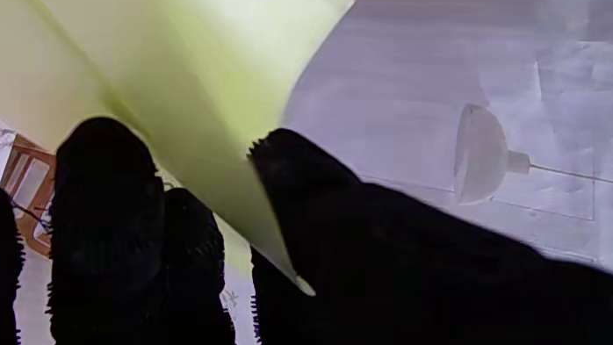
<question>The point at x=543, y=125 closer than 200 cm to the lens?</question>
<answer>yep</answer>
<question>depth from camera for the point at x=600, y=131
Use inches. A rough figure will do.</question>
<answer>29 in</answer>
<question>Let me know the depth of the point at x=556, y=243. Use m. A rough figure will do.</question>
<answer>0.68 m</answer>
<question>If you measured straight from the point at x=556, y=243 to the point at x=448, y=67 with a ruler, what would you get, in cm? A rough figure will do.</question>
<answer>28 cm</answer>
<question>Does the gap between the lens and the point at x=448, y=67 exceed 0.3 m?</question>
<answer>yep</answer>
